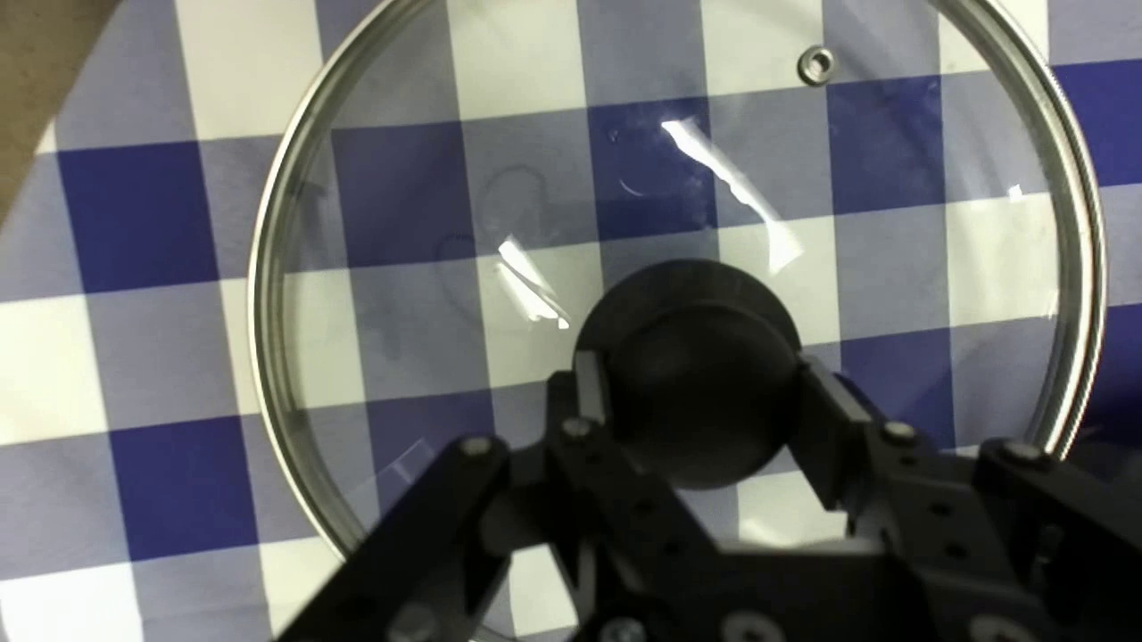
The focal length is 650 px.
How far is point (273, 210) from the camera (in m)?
0.193
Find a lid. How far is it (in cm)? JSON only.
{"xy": [541, 145], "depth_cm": 21.3}
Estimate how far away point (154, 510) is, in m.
0.217
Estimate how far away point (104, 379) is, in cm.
21.1
